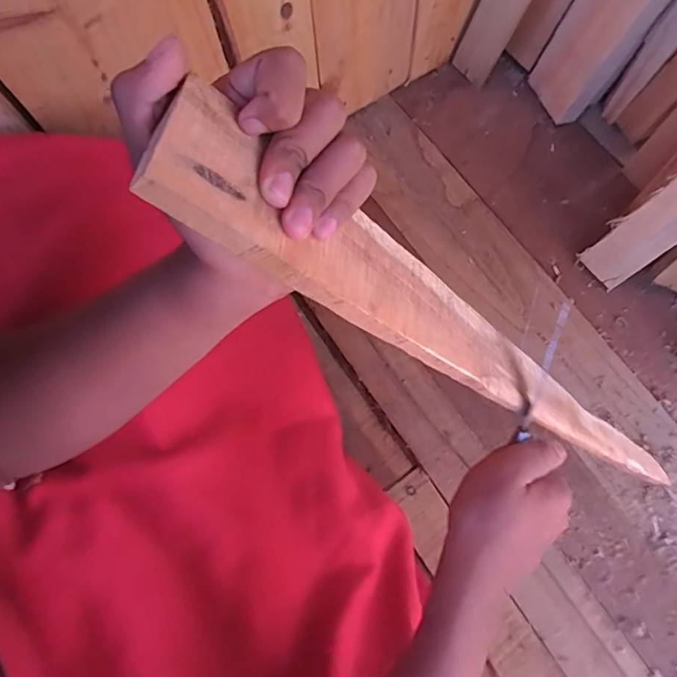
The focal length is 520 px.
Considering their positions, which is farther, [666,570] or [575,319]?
[575,319]

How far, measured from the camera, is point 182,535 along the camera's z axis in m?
0.413

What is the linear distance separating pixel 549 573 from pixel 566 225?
410 millimetres

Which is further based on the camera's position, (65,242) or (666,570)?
(666,570)

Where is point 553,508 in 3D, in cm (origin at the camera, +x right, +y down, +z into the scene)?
(14.9, 11.4, 35.9)

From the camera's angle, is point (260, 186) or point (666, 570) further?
point (666, 570)

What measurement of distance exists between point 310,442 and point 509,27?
57.8 centimetres

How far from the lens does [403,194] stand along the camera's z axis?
0.662m

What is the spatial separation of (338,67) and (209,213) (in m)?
0.498

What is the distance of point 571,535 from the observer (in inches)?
21.80

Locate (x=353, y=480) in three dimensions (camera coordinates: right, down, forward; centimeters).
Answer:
(1.7, 13.6, 52.4)

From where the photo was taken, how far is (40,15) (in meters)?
0.373

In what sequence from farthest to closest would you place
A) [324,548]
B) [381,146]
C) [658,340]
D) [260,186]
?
[381,146] → [658,340] → [324,548] → [260,186]

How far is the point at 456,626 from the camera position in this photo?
0.337 metres

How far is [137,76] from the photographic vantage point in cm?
19.9

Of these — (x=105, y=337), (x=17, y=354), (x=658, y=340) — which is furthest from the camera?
(x=658, y=340)

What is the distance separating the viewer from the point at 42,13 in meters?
0.373

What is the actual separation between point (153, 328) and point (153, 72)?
5.33 inches

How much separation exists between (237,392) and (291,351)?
0.077 metres

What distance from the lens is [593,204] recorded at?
65.8 cm

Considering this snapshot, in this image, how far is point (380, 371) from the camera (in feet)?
1.964

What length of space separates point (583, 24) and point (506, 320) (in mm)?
390

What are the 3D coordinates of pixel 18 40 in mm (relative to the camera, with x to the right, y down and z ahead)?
(-236, -223, 381)
